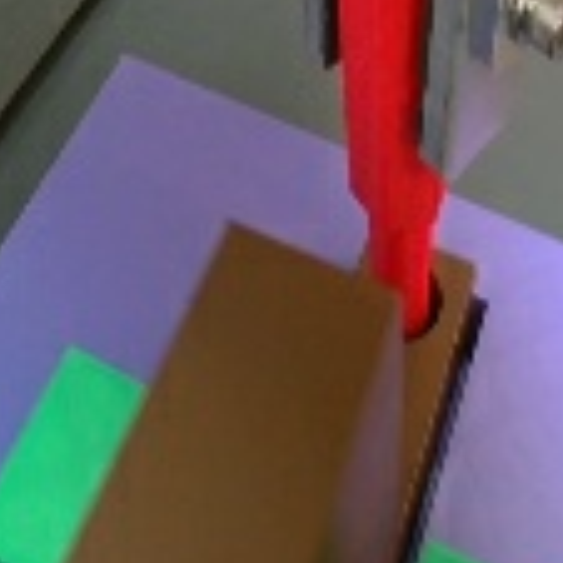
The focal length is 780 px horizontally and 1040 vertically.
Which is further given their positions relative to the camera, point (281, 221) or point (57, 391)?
point (281, 221)

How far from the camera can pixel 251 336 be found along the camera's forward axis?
4.54 inches

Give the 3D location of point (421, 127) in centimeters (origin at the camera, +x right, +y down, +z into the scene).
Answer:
(2.6, -2.2, 14.5)

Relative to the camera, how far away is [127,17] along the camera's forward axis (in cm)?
35.2

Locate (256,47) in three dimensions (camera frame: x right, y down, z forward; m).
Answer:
(-0.010, -0.076, 0.338)

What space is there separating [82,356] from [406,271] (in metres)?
0.07

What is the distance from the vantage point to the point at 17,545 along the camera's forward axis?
132 millimetres

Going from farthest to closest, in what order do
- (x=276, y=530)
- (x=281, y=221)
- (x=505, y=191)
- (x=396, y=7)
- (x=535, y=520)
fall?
(x=505, y=191) → (x=281, y=221) → (x=535, y=520) → (x=396, y=7) → (x=276, y=530)

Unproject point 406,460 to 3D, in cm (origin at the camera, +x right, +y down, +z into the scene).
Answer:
(2.9, 3.1, 18.0)

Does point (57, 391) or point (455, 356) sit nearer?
point (57, 391)

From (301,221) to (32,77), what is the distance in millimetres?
165

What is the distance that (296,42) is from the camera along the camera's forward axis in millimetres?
338

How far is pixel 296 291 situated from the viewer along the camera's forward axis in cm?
11.9

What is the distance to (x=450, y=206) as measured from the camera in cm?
22.5

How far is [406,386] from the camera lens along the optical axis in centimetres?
18.8

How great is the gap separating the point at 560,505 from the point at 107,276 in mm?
128

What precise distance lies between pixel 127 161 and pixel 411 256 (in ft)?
0.34

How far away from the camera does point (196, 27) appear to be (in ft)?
1.13

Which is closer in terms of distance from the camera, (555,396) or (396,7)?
(396,7)

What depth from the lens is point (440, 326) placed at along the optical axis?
0.20m

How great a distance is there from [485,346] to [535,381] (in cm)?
1.5

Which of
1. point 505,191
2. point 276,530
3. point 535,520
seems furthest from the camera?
point 505,191
